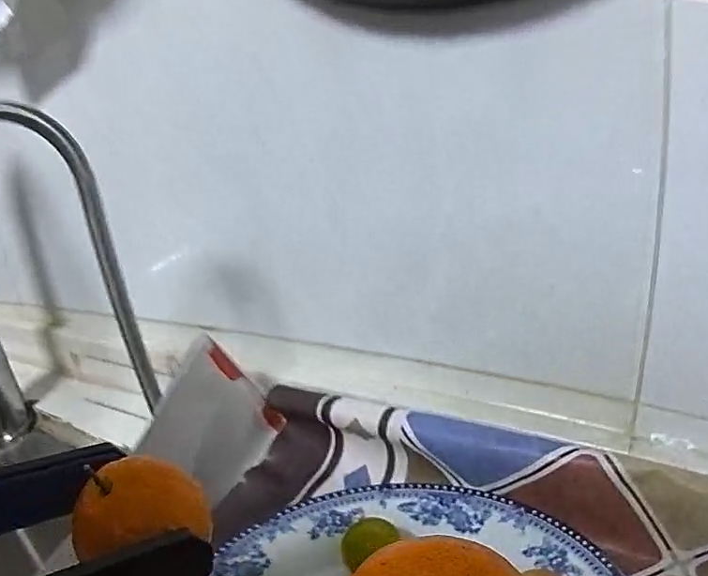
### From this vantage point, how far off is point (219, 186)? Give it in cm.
about 33.6cm

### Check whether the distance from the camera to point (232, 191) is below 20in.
yes

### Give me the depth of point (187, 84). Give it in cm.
about 32.0cm

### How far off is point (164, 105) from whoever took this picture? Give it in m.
about 0.336m

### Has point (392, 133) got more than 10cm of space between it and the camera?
yes

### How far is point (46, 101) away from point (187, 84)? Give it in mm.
about 173mm

